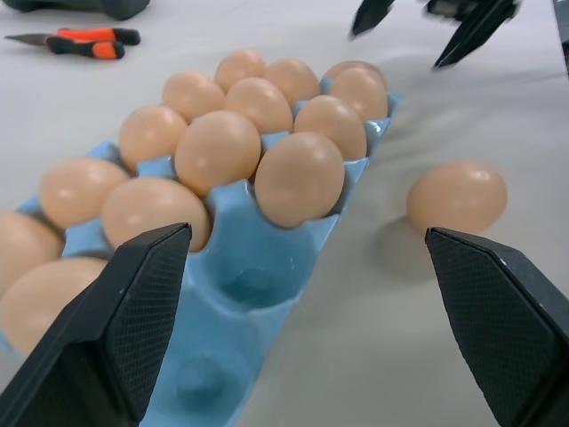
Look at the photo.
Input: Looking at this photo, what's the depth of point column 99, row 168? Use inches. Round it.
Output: 6 in
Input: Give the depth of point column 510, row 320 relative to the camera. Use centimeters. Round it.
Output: 7 cm
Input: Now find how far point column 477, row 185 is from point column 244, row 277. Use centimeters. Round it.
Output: 11 cm
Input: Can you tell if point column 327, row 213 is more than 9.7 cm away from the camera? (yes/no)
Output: yes
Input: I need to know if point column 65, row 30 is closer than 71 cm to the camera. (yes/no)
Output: yes
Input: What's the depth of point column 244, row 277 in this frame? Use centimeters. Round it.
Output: 14 cm
